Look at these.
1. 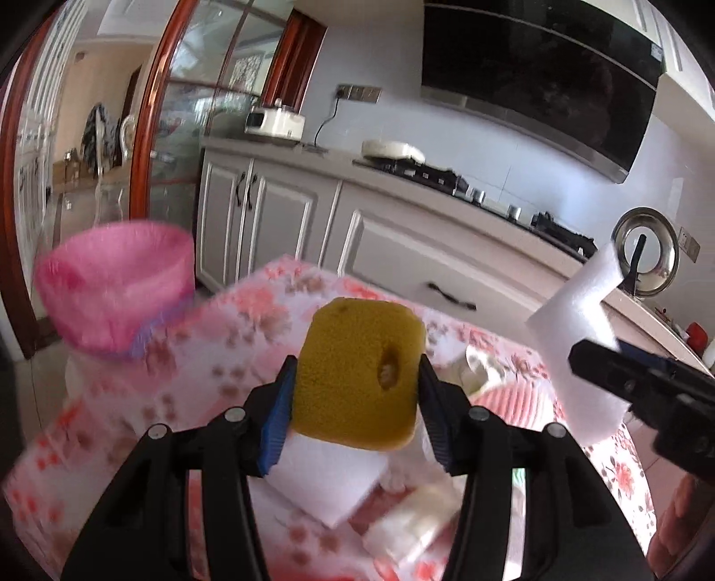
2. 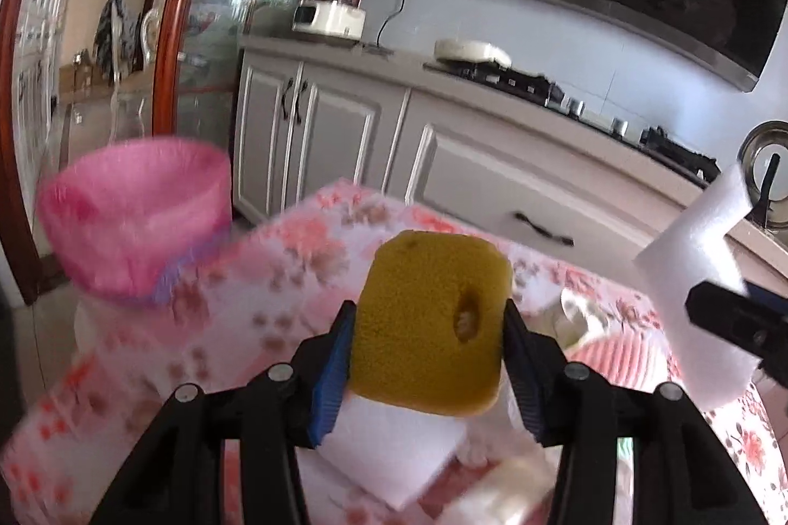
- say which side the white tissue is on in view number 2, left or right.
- Right.
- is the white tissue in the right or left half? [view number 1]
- Right.
